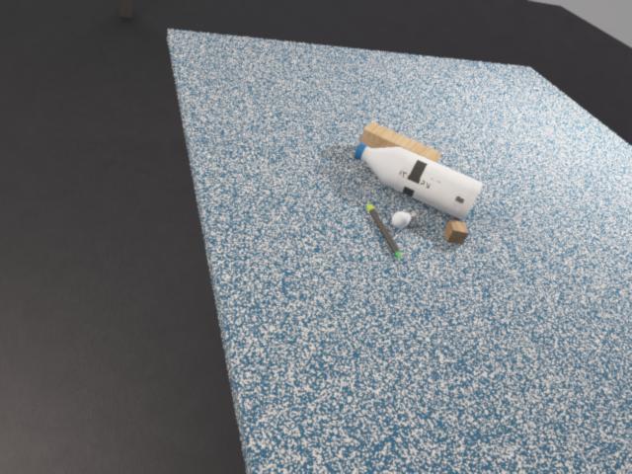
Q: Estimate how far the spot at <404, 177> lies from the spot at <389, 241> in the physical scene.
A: Around 13.6 cm
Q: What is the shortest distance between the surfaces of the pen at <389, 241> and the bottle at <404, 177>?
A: Around 6.3 cm
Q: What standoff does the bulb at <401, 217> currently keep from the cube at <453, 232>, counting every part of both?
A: Around 5.3 cm
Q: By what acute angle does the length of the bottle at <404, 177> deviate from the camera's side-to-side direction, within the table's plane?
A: Around 26°
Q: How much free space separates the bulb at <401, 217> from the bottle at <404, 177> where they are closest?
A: Around 4.4 cm
